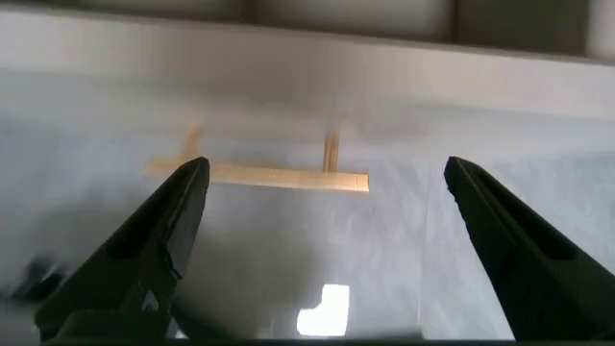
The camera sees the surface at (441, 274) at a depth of 64.2 cm.
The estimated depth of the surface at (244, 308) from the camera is 63.4 cm.
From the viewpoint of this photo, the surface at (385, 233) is 63.7 cm away.
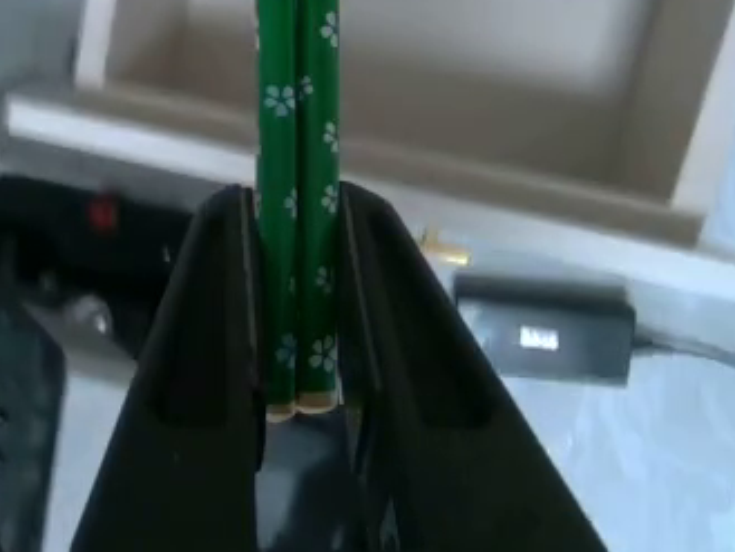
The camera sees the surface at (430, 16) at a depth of 53.5 cm.
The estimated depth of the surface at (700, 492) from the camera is 93.9 cm.
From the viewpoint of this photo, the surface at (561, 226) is 36.7 cm away.
